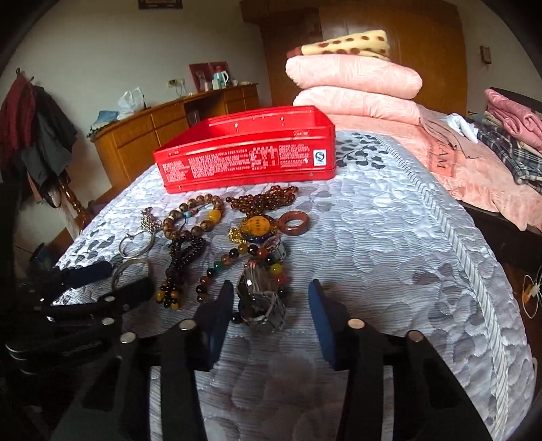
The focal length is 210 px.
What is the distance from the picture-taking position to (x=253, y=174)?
0.255 metres

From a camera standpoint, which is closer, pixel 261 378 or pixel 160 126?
pixel 261 378

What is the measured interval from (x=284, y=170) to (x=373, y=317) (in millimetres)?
194

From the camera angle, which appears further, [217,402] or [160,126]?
[160,126]

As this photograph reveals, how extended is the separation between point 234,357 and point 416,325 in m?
0.114

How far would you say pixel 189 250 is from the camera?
17.5 cm

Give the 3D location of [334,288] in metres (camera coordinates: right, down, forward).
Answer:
(0.043, 0.039, 0.134)

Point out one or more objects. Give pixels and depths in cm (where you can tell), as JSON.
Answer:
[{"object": "brown ring", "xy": [293, 222]}, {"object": "yellow pendant", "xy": [257, 226], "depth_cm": 18.1}, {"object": "metal watch", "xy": [261, 301], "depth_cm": 11.2}, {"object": "coat rack", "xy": [37, 135]}]

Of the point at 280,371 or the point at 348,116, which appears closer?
the point at 280,371

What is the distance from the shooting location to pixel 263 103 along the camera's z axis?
3440 millimetres

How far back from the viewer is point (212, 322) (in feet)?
0.254

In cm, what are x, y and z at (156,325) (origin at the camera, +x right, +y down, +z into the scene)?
(-8.4, 6.8, 12.4)

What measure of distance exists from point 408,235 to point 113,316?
0.236 metres

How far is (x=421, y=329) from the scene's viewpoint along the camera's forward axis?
3.71 inches

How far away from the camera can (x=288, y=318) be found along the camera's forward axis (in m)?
0.123

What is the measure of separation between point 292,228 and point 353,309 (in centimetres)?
8.7

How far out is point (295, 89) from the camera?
129.71 inches

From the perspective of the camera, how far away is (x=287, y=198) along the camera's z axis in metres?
0.217
